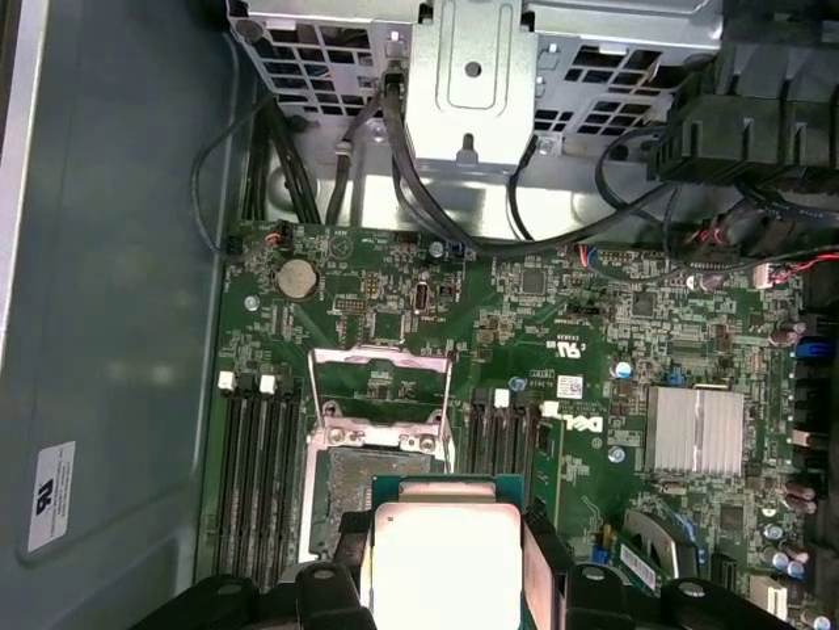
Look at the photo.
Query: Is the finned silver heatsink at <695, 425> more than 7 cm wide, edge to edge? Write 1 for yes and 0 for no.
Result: 0
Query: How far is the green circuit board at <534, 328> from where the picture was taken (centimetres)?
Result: That's 27.1 cm.
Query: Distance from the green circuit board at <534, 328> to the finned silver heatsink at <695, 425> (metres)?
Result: My estimate is 0.093 m.
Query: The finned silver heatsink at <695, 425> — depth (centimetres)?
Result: Looks like 25.8 cm.
